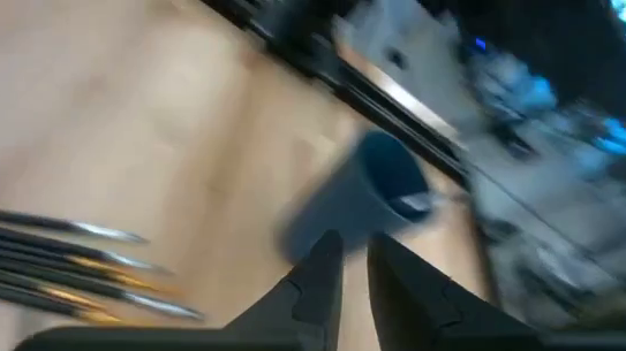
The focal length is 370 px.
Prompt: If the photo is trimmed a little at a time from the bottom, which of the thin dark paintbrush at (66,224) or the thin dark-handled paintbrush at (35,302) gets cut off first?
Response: The thin dark-handled paintbrush

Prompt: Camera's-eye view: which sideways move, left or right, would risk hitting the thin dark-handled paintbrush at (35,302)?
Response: Left

